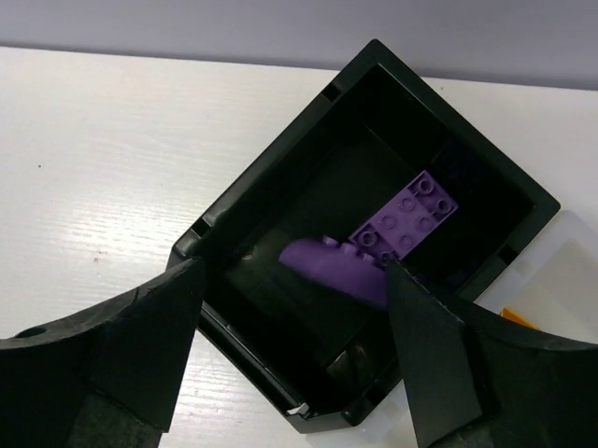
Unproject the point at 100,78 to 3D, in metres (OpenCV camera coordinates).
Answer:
(-0.146, -0.102, 0.258)

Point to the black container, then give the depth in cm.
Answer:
[233,219], 18.4 cm

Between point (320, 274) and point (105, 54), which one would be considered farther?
point (105, 54)

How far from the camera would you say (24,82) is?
0.260m

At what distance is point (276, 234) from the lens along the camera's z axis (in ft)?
0.813

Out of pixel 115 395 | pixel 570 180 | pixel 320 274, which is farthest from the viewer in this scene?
pixel 570 180

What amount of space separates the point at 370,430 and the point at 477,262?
9.3 cm

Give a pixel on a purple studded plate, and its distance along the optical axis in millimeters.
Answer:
(407, 219), 225 millimeters

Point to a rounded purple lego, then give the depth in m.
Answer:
(342,271), 0.212 m

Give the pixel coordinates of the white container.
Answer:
(564, 267)

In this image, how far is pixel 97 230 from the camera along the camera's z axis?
0.831 feet

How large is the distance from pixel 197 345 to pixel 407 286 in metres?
0.180

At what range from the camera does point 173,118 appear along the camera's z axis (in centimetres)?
25.5

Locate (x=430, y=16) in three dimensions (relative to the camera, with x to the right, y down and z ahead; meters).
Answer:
(0.083, -0.138, 0.244)

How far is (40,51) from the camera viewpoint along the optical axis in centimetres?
26.1

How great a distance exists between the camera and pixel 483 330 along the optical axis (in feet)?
0.249

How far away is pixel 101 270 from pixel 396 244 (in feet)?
0.654

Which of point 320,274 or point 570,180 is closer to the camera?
point 320,274

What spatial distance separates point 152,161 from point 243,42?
0.104 metres

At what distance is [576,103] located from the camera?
0.247 metres

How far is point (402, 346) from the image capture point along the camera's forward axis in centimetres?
12.2
